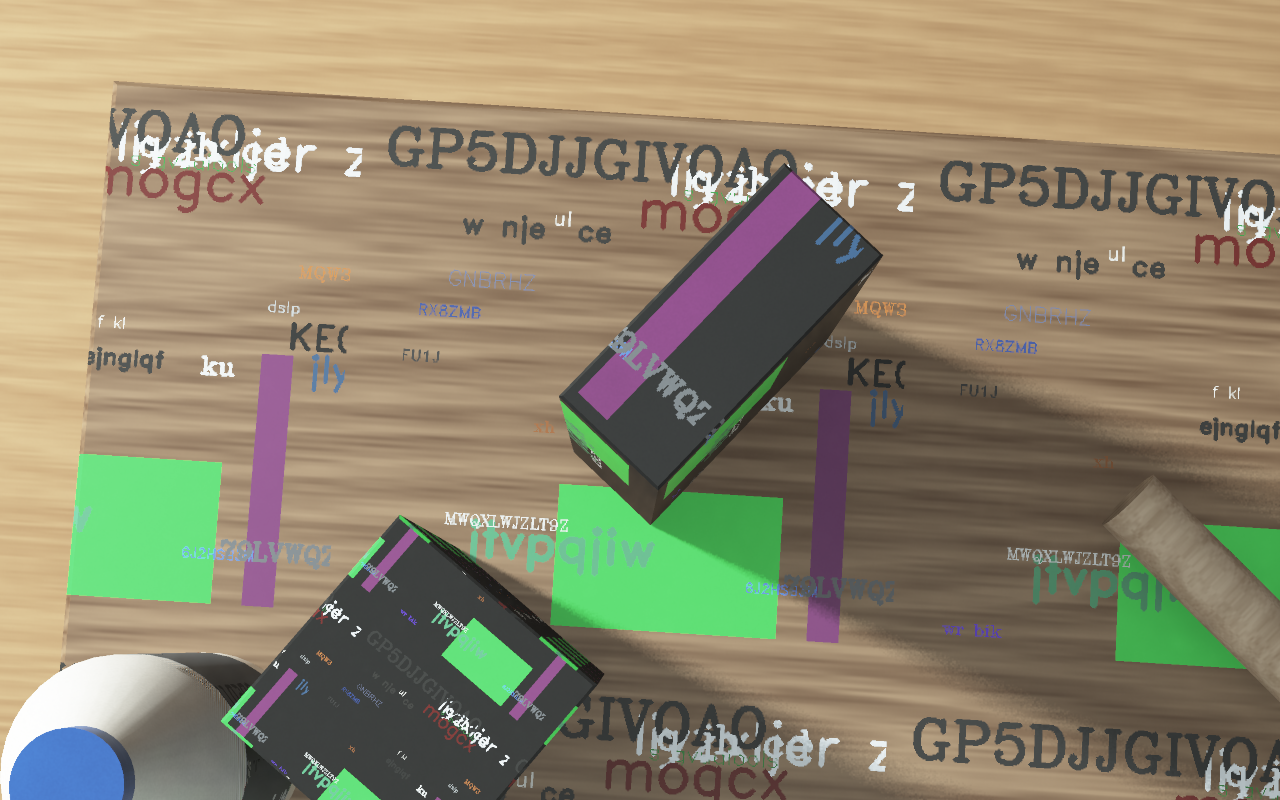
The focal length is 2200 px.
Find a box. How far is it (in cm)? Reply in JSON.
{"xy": [413, 682], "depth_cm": 56.1}
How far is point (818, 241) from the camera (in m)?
0.604
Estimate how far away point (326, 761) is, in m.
0.559
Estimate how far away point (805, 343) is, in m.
0.638
